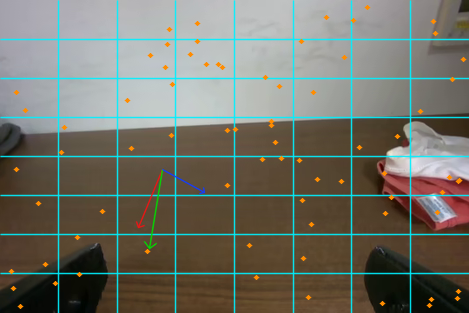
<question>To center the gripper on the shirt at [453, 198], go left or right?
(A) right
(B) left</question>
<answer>A</answer>
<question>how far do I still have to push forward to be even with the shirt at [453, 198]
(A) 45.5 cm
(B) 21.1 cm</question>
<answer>B</answer>
